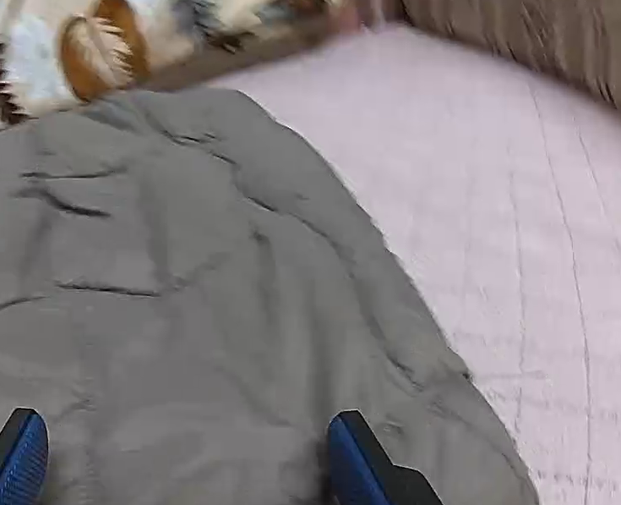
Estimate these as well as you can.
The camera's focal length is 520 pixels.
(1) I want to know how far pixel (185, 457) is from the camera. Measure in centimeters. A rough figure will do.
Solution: 12 cm
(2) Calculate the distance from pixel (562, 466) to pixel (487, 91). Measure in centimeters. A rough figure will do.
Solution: 38 cm
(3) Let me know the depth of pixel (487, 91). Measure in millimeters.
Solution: 478 mm
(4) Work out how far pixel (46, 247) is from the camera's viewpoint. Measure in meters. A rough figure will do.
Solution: 0.18 m
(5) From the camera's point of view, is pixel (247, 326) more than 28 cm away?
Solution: no
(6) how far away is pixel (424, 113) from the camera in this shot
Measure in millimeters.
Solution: 450 mm
